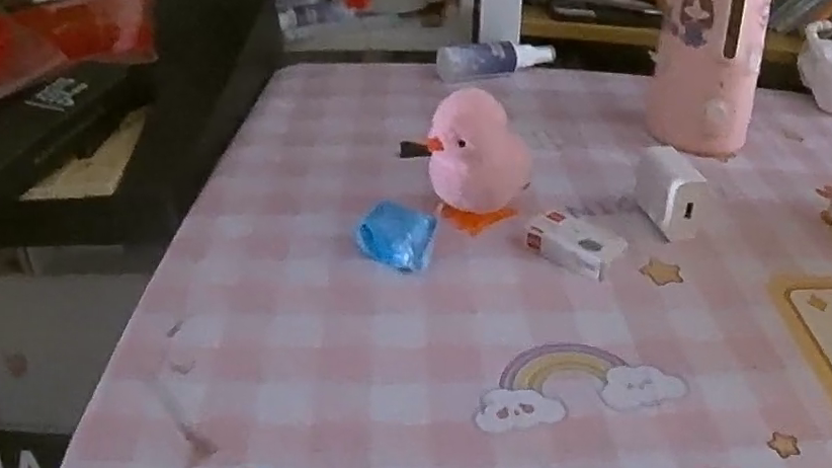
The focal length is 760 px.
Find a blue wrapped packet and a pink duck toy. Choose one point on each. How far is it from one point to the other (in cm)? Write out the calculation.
Blue wrapped packet: pixel (395, 232), depth ≈ 41.8 cm
Pink duck toy: pixel (479, 156), depth ≈ 42.7 cm
Offset across the image ≈ 6.4 cm
Depth offset = 42.7 − 41.8 = 0.9 cm
Total distance = √(offset across the image² + depth offset²) = √(6.4² + 0.9²) = 6.5 cm
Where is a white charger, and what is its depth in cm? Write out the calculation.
Location: (671, 191)
Edges: (641, 156), (700, 225)
Size in the image = √((700 − 641)² + (225 − 156)²) = 91 px
True size ≈ 5.9 cm
Depth = focal length × true size / size in the image = 760 × 5.9 / 91 = 49.3 cm
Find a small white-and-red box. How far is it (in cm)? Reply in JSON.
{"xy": [577, 242], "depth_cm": 43.2}
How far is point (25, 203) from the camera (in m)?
0.46
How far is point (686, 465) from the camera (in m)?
0.32
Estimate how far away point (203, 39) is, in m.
0.61
